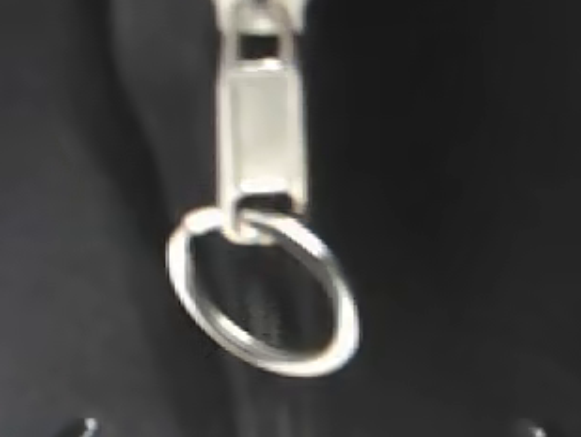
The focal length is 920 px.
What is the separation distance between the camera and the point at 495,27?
0.123 metres

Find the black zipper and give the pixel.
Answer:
(260, 98)

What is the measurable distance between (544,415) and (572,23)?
2.53 inches

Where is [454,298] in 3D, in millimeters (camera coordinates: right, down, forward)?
(25, 12, 143)

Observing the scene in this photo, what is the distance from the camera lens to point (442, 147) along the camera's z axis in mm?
132

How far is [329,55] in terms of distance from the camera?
128 millimetres

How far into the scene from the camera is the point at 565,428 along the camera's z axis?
0.493 feet

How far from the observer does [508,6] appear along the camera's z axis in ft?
0.399

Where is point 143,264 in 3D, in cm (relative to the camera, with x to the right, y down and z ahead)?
(-2.4, 0.7, 14.9)

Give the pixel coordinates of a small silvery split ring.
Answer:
(264,289)

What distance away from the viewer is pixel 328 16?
0.413 feet

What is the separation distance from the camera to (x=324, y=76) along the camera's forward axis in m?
0.129

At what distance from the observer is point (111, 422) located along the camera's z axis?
0.166m
